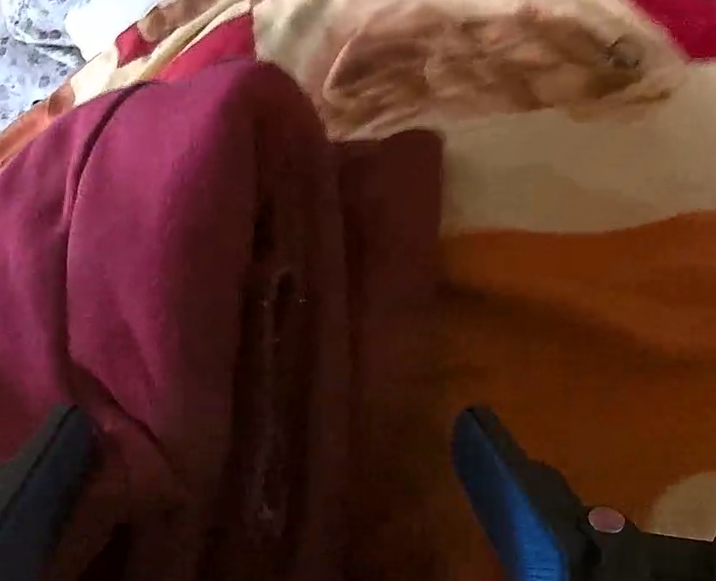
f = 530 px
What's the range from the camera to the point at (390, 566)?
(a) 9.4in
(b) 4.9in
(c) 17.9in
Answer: (b) 4.9in
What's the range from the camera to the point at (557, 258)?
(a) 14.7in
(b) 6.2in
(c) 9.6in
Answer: (b) 6.2in
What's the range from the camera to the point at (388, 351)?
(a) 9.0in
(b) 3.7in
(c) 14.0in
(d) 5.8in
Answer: (d) 5.8in
